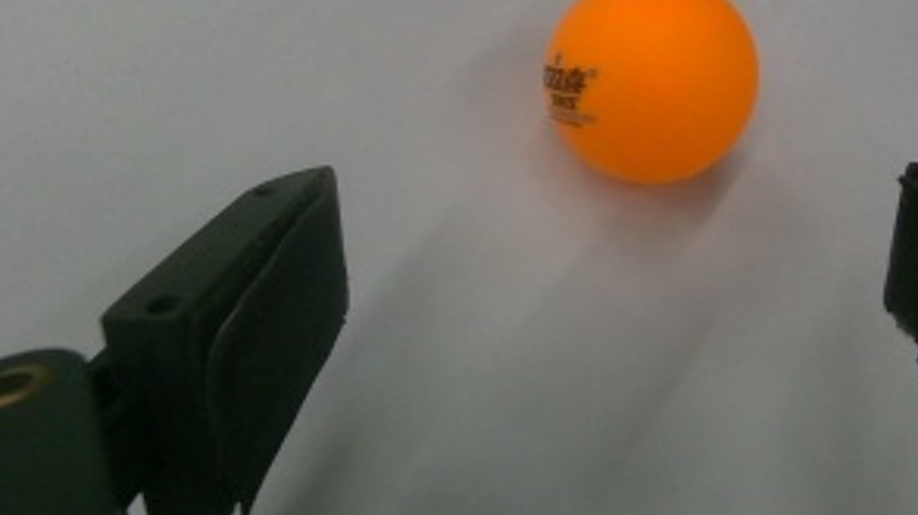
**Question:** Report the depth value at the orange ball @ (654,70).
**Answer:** 11.2 centimetres.

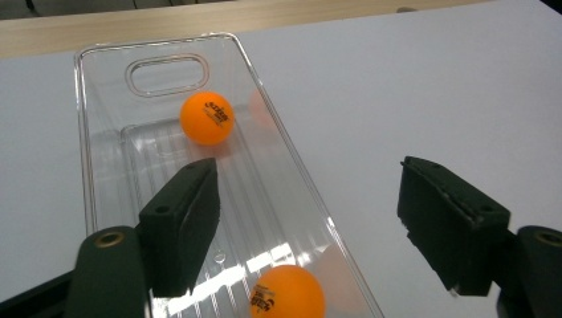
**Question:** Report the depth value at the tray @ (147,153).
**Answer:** 21.7 centimetres.

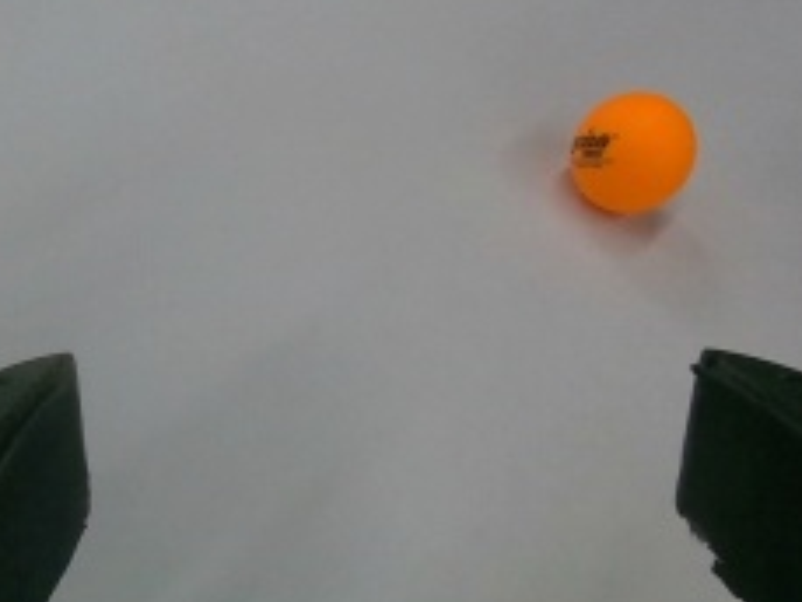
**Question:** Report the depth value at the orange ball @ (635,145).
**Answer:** 24.1 centimetres.

